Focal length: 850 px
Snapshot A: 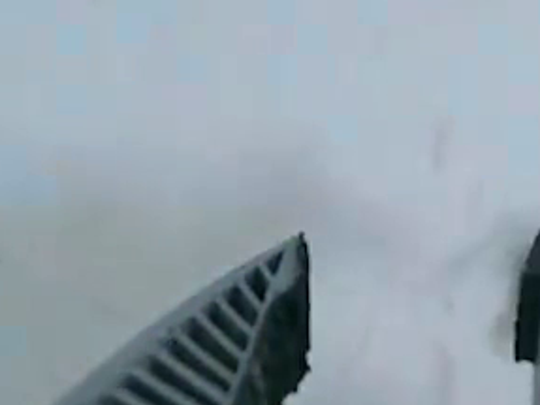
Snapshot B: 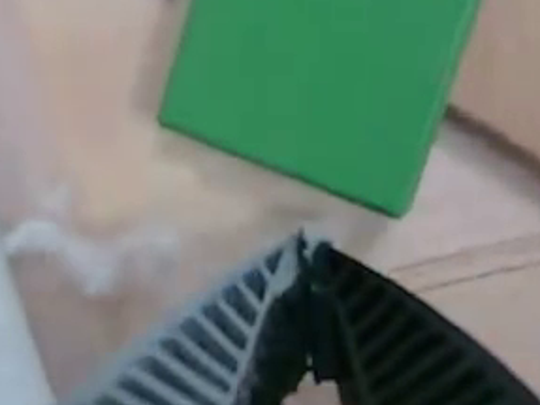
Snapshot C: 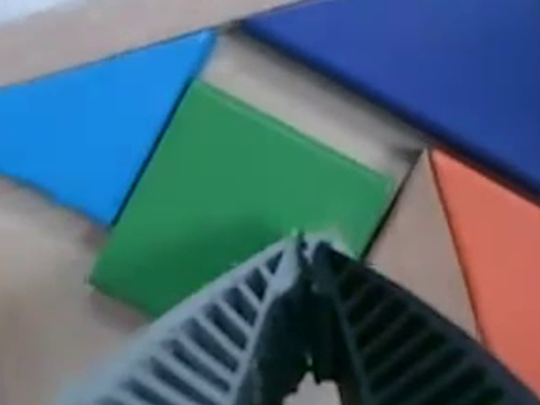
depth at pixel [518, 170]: 13.2 centimetres
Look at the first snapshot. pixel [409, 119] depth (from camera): 17.3 centimetres
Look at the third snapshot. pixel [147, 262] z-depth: 13.7 centimetres
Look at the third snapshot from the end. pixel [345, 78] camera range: 17.5 centimetres
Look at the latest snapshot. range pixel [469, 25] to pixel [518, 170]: 2.4 centimetres
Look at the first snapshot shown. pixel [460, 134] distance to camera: 17.3 centimetres
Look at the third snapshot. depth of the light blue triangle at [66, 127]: 13.4 centimetres
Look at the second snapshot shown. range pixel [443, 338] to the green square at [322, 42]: 4.1 centimetres
